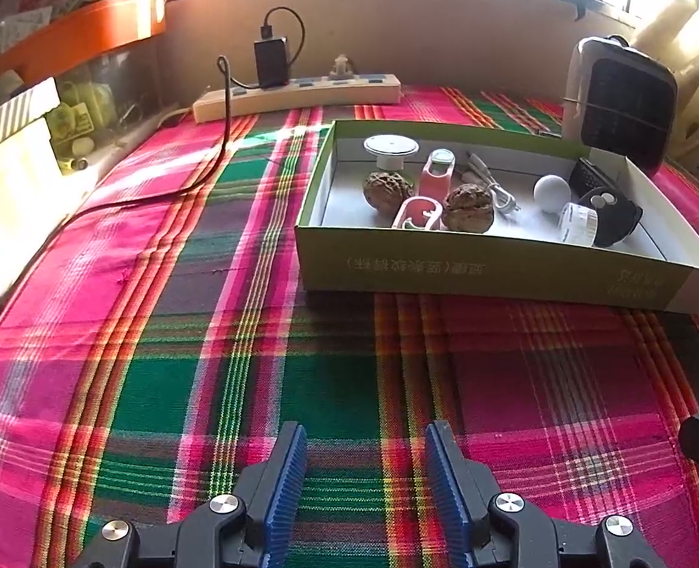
Tell me if the spot at (236, 306) is beyond 9 cm from the camera. Answer in JSON.
Answer:
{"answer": true}
41 cm: is the spot at (323, 158) farther than that from the camera? Answer in JSON.
Answer:
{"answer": false}
Is the spot at (281, 58) more distant from the camera than 90 cm? Answer in JSON.
Answer:
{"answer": false}
Could you estimate how far the spot at (381, 339) is from the camera? I need it in cm. Answer in JSON.
Answer:
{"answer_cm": 15.5}
